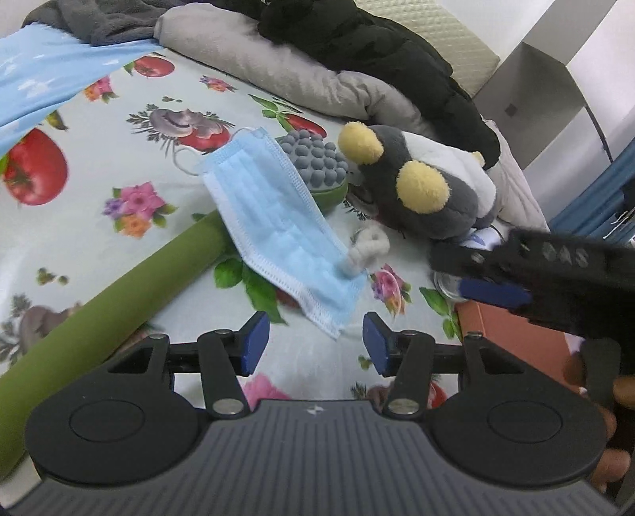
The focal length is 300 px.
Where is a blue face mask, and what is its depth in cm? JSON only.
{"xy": [278, 230], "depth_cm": 25.0}
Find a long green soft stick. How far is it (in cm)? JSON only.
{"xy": [93, 332], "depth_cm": 12.6}
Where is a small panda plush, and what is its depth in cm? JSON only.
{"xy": [428, 189], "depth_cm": 27.8}
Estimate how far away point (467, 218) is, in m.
0.317
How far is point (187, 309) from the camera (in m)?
0.190
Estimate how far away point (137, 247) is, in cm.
19.5
